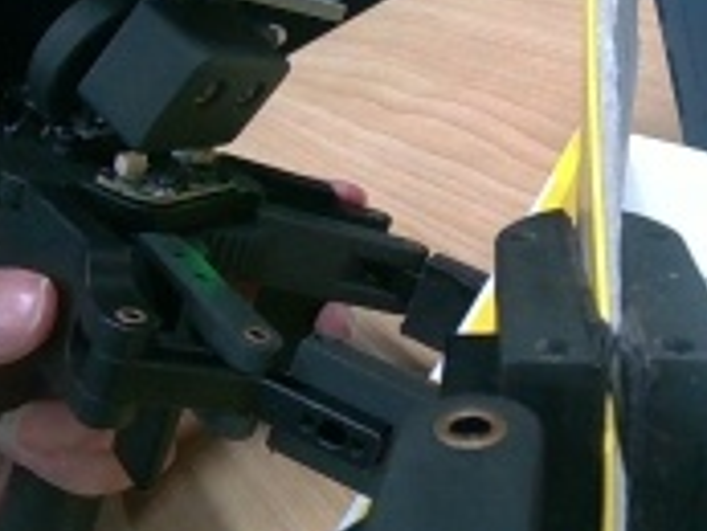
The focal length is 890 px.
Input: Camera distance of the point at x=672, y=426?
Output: Roughly 7.6 cm.
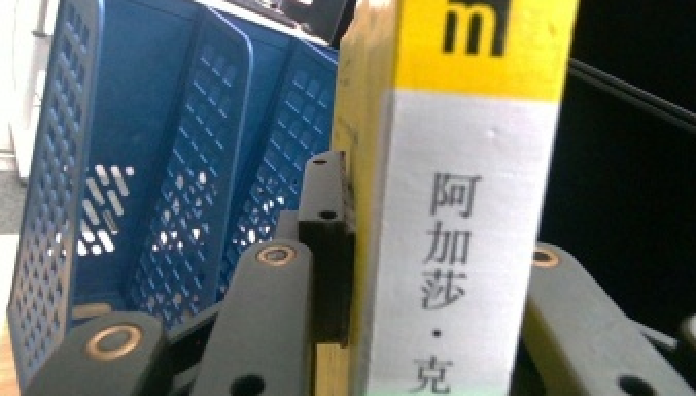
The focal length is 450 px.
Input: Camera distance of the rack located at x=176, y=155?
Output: Roughly 33.5 cm.
